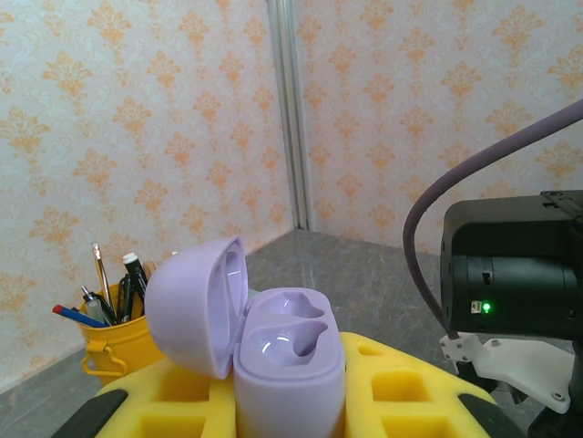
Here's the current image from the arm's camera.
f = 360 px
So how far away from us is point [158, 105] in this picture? About 56.2cm.
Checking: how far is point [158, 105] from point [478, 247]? Roughly 52.5cm.
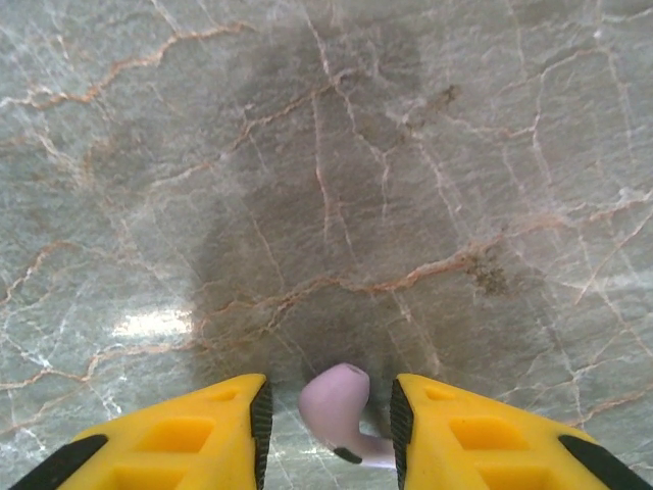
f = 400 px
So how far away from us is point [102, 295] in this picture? About 8.5cm.
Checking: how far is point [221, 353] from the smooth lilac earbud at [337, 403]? Roughly 2.8cm.
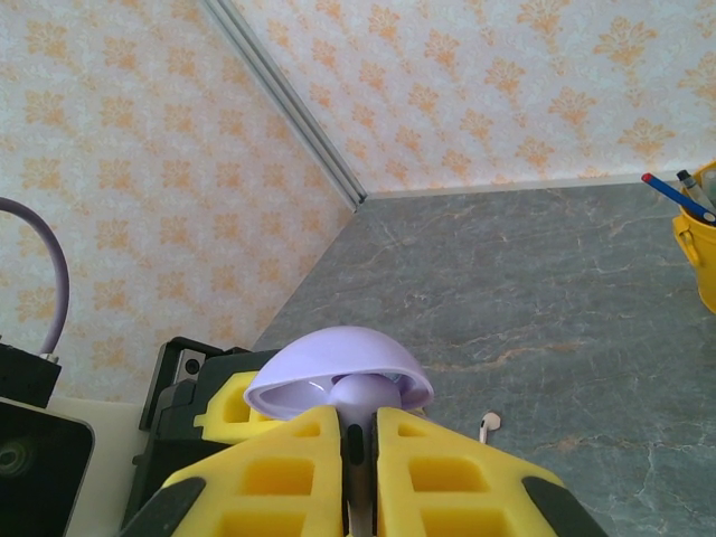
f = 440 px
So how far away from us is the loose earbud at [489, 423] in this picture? About 41.8cm.
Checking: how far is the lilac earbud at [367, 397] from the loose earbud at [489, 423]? Roughly 37.1cm.
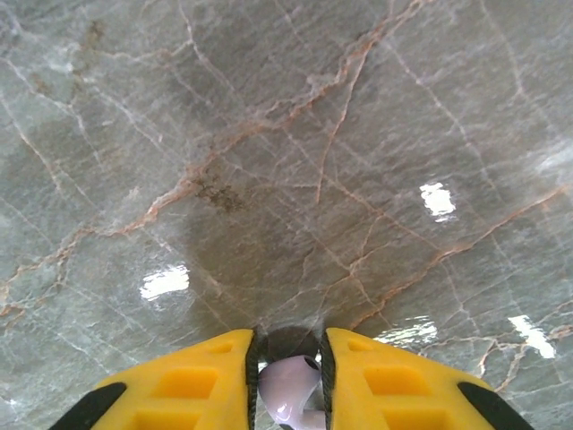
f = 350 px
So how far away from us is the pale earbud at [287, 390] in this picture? About 8.9cm.
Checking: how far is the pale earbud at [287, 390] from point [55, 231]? Roughly 6.8cm.
